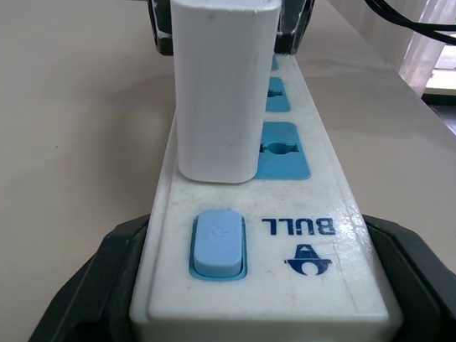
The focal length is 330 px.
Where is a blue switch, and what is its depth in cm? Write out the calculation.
Position in the image: (220, 245)
Edges: (191, 244), (245, 244)
Size in pixels = 245 - 191 = 54 px
Actual size ≈ 1.2 cm
Depth = focal length × actual size / size in pixels = 330 × 1.2 / 54 = 7.3 cm
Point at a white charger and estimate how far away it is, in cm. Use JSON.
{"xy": [223, 90], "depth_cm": 7.6}
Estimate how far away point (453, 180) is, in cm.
14.6
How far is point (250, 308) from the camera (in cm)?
6.8
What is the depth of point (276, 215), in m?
0.087
